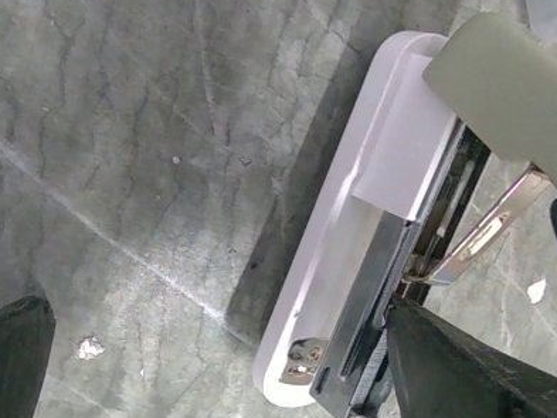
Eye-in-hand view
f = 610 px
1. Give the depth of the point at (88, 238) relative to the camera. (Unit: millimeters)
147 millimeters.
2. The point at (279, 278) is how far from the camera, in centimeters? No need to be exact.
18 centimeters.
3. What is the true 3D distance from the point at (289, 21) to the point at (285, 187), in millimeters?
42 millimeters.
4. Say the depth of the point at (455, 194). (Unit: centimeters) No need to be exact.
15 centimeters.
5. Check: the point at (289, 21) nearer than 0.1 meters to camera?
No.
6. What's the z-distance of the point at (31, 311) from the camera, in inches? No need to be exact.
5 inches.
